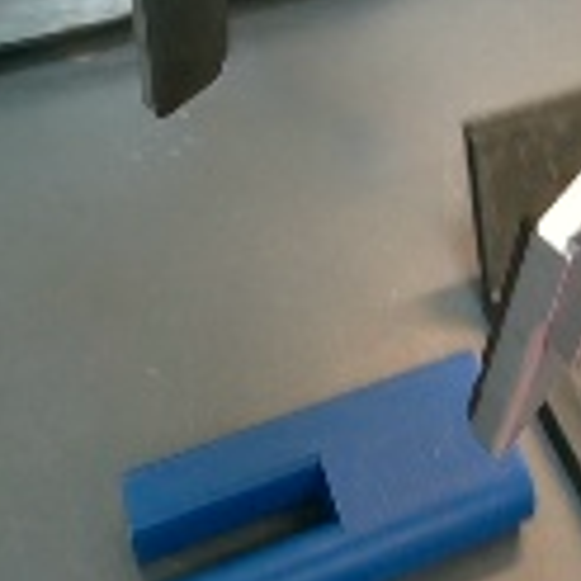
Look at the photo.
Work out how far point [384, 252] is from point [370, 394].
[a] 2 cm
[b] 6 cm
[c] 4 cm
[b] 6 cm
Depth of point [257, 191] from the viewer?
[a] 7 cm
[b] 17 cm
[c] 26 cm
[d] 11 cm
[c] 26 cm
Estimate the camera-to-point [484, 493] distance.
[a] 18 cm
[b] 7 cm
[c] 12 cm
[a] 18 cm
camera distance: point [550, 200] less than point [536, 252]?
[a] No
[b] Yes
[a] No
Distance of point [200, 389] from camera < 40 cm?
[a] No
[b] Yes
[b] Yes
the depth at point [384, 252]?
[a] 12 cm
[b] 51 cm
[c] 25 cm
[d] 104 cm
[c] 25 cm
